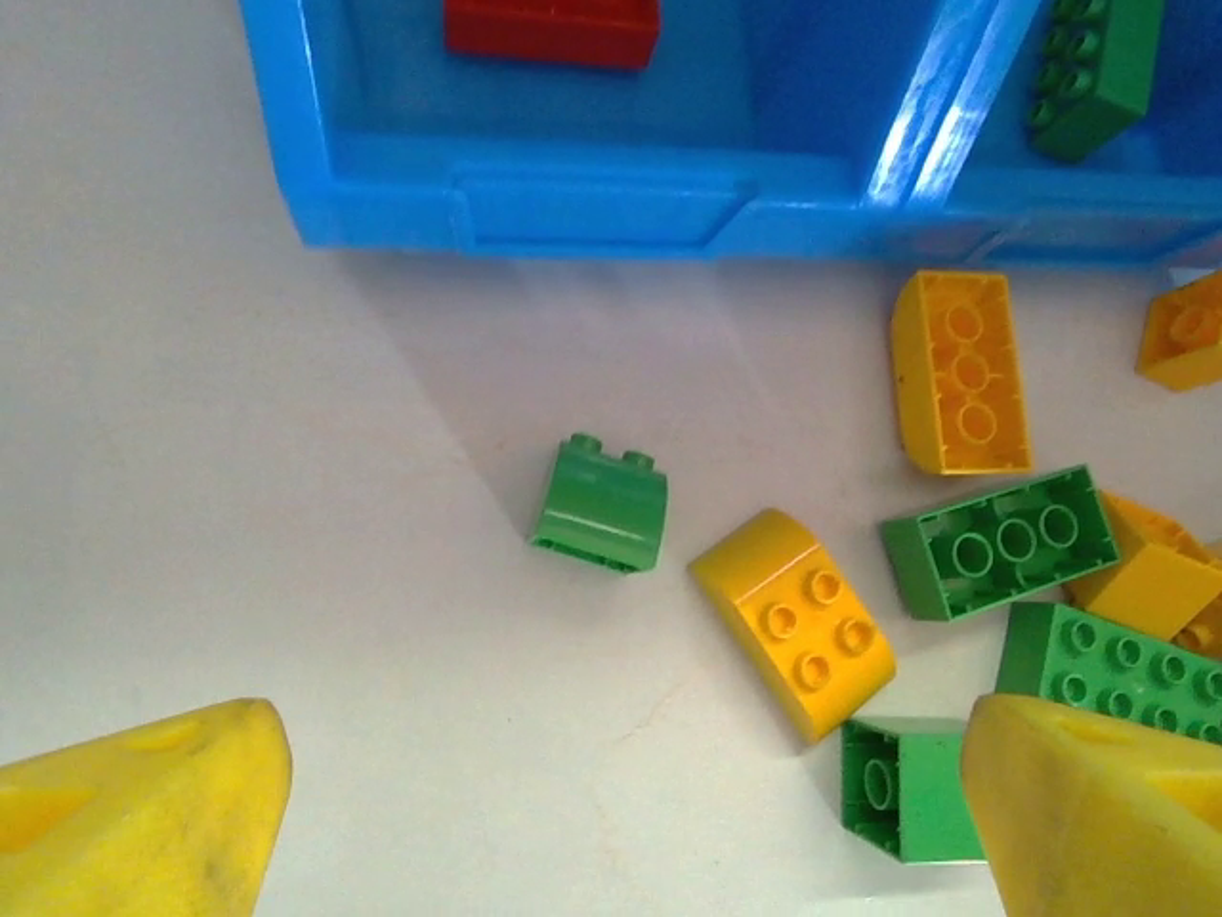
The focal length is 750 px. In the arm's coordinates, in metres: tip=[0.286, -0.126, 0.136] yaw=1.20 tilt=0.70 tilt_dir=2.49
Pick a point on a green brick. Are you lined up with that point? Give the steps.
Green brick: pixel (902, 791)
Spot straight below the gripper: (526, 675)
Error right in the picture ≈ 0.094 m
Error up in the picture ≈ -0.030 m
Picture right, in the arm's axes = (cos(yaw), sin(yaw)) = (cos(1.20), sin(1.20)) = (0.362, 0.932)
Picture up, in the arm's axes = (-sin(yaw), cos(yaw)) = (-0.932, 0.362)
Move = error right · picture right + error up · picture up = 0.094 · (0.362, 0.932) + (-0.030) · (-0.932, 0.362) = (0.062, 0.077) m
Goal = tip + move = (0.286, -0.126) + (0.062, 0.077) = (0.348, -0.049) m
Distance to move = √(0.062² + 0.077²) = 0.099 m
Lined up (within 0.02 m)? 0.099 ≥ 0.02, so no
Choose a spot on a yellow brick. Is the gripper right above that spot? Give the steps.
Yellow brick: pixel (770, 577)
Spot straight below the gripper: (526, 675)
Error right in the picture ≈ 0.066 m
Error up in the picture ≈ 0.026 m
Picture right, in the arm's axes = (cos(yaw), sin(yaw)) = (cos(1.20), sin(1.20)) = (0.362, 0.932)
Picture up, in the arm's axes = (-sin(yaw), cos(yaw)) = (-0.932, 0.362)
Move = error right · picture right + error up · picture up = 0.066 · (0.362, 0.932) + 0.026 · (-0.932, 0.362) = (0.000, 0.071) m
Goal = tip + move = (0.286, -0.126) + (0.000, 0.071) = (0.286, -0.055) m
Distance to move = √(0.000² + 0.071²) = 0.071 m
Lined up (within 0.02 m)? 0.071 ≥ 0.02, so no
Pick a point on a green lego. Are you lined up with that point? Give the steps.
Green lego: pixel (974, 554)
Spot straight below the gripper: (526, 675)
Error right in the picture ≈ 0.132 m
Error up in the picture ≈ 0.032 m
Picture right, in the arm's axes = (cos(yaw), sin(yaw)) = (cos(1.20), sin(1.20)) = (0.362, 0.932)
Picture up, in the arm's axes = (-sin(yaw), cos(yaw)) = (-0.932, 0.362)
Move = error right · picture right + error up · picture up = 0.132 · (0.362, 0.932) + 0.032 · (-0.932, 0.362) = (0.018, 0.135) m
Goal = tip + move = (0.286, -0.126) + (0.018, 0.135) = (0.304, 0.009) m
Distance to move = √(0.018² + 0.135²) = 0.136 m
Lined up (within 0.02 m)? 0.136 ≥ 0.02, so no
